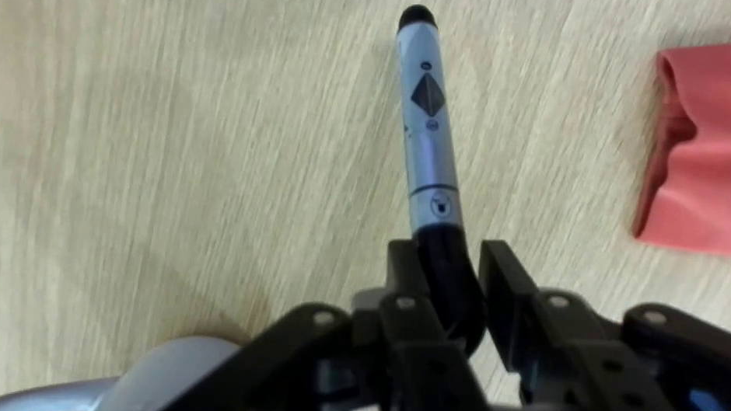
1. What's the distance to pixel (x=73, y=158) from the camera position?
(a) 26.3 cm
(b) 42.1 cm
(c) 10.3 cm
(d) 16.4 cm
a
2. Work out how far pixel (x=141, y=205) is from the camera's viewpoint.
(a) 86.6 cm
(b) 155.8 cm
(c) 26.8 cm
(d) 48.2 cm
c
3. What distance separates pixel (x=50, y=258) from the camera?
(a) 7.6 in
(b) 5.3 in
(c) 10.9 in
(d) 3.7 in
c
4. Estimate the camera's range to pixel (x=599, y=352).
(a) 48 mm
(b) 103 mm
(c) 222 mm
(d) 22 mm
b
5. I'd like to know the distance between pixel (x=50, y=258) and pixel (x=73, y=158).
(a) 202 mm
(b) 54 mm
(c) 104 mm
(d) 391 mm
b
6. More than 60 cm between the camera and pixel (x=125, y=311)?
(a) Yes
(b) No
b
